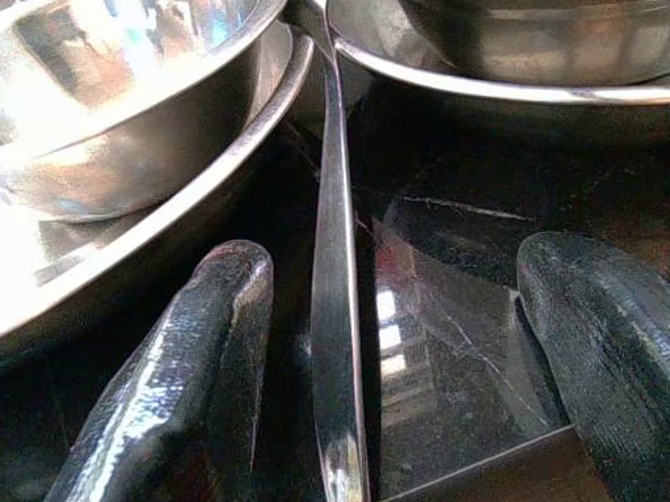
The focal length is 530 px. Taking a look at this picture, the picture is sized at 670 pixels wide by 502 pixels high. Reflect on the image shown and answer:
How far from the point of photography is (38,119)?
0.178 metres

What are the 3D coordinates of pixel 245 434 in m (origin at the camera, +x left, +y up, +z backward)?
(0.012, -0.025, -0.073)

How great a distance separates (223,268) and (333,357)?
0.031 metres

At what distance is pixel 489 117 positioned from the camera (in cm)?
12.5

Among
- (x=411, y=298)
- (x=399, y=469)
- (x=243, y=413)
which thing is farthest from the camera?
(x=411, y=298)

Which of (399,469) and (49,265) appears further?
(49,265)

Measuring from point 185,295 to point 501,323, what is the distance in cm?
6.7

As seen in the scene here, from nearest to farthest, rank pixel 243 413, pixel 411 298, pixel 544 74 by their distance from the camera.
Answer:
pixel 243 413, pixel 411 298, pixel 544 74

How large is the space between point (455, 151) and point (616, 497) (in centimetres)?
10.0

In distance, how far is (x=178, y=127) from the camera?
0.418 feet

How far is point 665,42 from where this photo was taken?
128 millimetres

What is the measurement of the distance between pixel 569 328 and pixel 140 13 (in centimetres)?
16.7

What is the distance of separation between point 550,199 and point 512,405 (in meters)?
0.059

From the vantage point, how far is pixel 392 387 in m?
0.106

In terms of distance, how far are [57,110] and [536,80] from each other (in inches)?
6.20

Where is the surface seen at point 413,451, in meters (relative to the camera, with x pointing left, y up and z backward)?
(-0.014, -0.036, -0.096)

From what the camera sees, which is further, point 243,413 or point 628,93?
point 628,93

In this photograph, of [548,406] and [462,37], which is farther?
[462,37]

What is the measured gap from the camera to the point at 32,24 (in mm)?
178

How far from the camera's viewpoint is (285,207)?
15.0 centimetres

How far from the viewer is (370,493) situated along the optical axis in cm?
9.1

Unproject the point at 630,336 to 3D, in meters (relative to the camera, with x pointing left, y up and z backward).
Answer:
(-0.036, -0.010, -0.064)

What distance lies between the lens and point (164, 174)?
143mm
